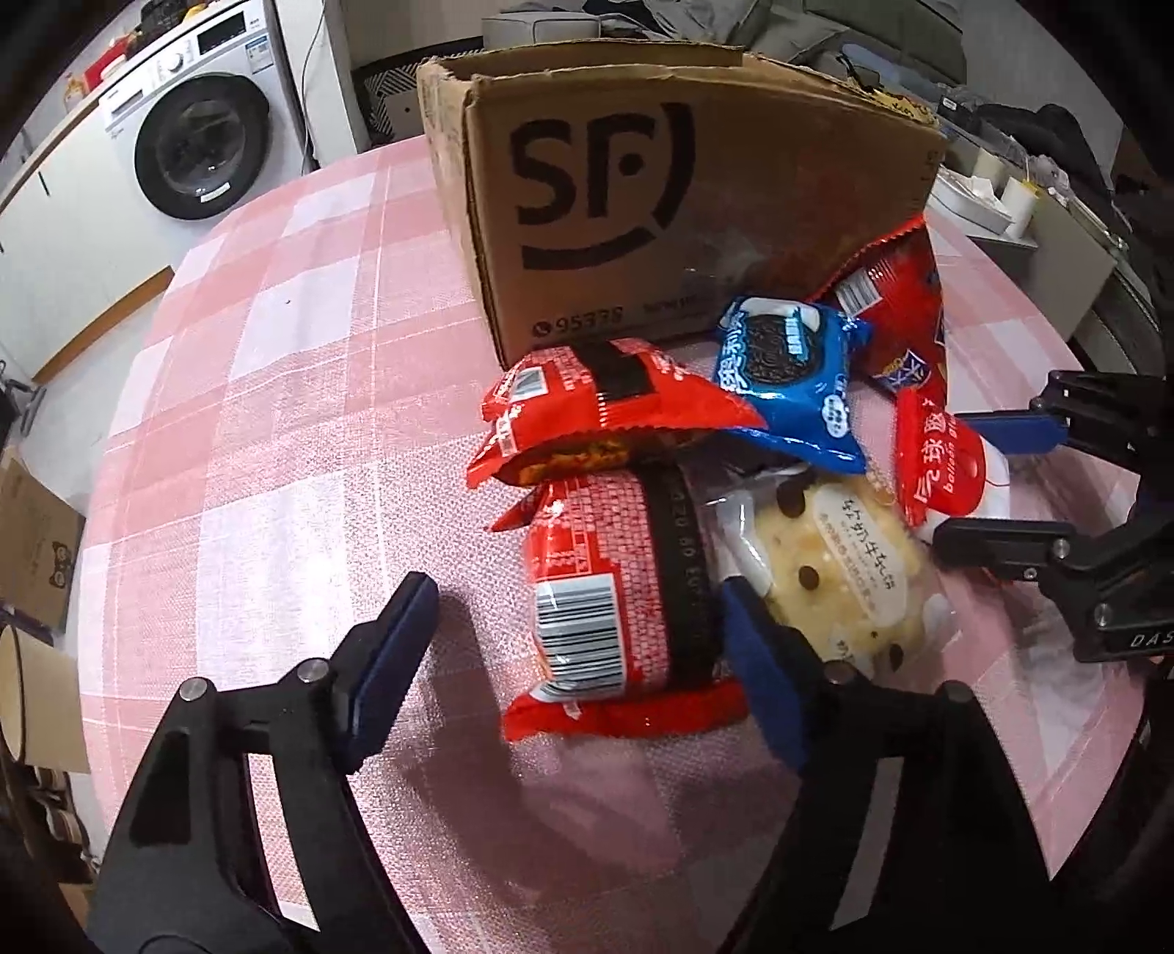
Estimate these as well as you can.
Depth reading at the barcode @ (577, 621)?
about 108 millimetres
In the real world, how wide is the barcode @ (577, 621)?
about 21 millimetres
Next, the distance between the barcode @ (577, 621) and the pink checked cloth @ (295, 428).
about 171 millimetres
